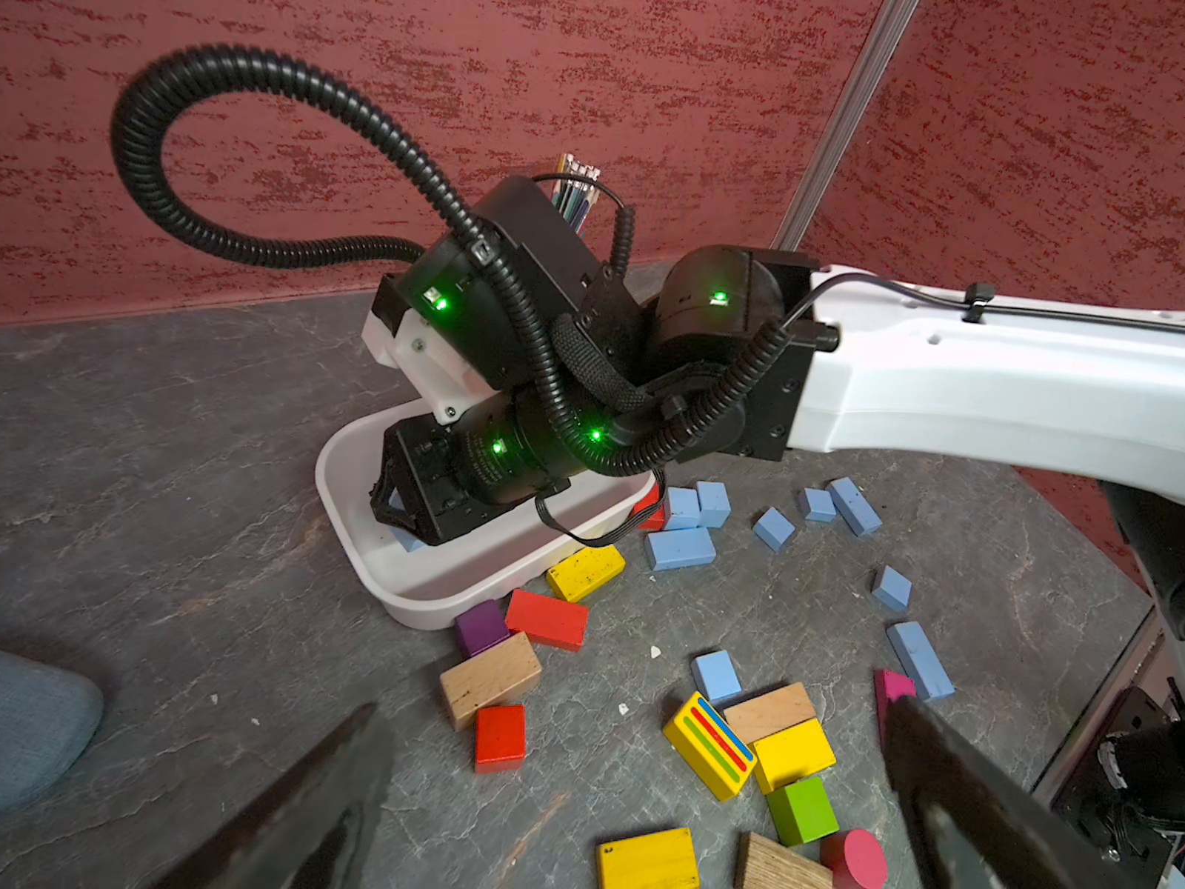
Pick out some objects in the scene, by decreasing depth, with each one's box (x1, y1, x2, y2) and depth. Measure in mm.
- light blue block: [754, 507, 795, 551]; 492 mm
- light blue block: [872, 566, 912, 612]; 485 mm
- light blue block: [646, 527, 716, 570]; 454 mm
- light blue block: [887, 622, 955, 700]; 443 mm
- yellow wooden block: [547, 546, 626, 602]; 408 mm
- light blue block: [692, 650, 742, 707]; 383 mm
- red wooden block: [505, 589, 589, 652]; 378 mm
- yellow wooden block: [752, 719, 836, 794]; 361 mm
- purple block: [455, 599, 510, 658]; 347 mm
- yellow wooden block: [664, 693, 757, 802]; 343 mm
- natural wood block: [441, 633, 541, 730]; 335 mm
- green cube block: [765, 776, 839, 846]; 327 mm
- red wooden block: [475, 705, 526, 773]; 307 mm

